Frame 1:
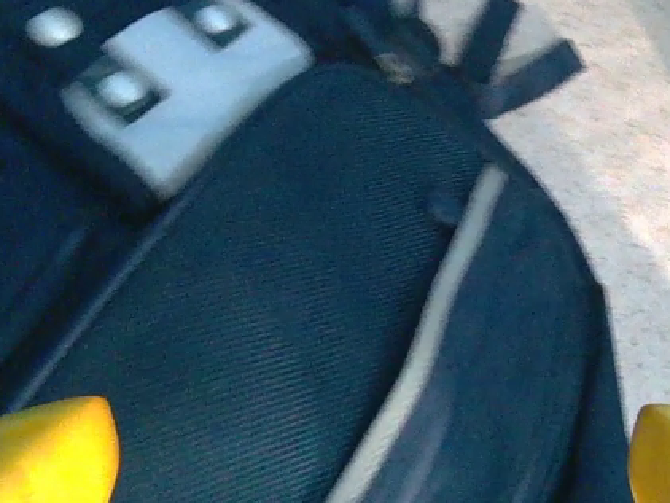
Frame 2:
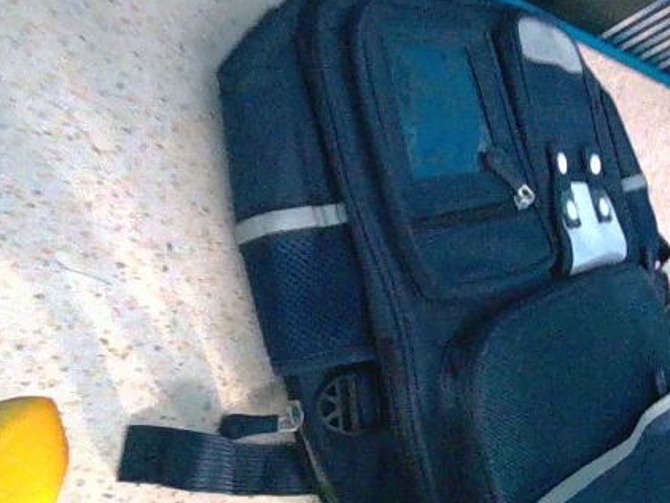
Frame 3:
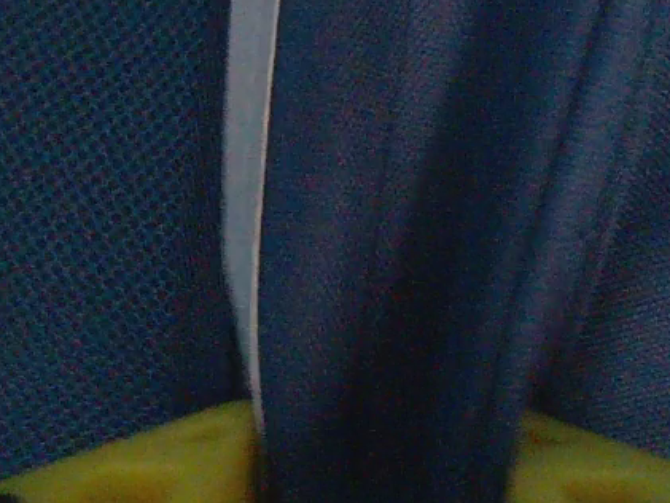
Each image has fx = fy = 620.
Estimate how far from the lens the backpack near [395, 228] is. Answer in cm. 9.1
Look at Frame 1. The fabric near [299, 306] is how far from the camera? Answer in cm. 21.6
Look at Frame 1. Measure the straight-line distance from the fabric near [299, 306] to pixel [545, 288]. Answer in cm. 11.2
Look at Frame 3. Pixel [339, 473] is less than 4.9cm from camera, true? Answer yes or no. no
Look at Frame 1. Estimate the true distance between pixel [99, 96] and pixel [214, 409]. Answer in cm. 12.1
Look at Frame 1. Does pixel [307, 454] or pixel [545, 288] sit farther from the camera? pixel [545, 288]
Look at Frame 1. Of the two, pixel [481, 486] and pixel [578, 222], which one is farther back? pixel [578, 222]
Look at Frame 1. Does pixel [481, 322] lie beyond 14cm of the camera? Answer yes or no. yes
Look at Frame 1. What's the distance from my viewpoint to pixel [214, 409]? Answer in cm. 19.8
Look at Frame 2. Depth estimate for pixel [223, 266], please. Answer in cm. 34.3
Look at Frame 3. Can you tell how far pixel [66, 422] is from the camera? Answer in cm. 9.2
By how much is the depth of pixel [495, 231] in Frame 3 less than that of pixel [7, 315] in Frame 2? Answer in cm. 19.9
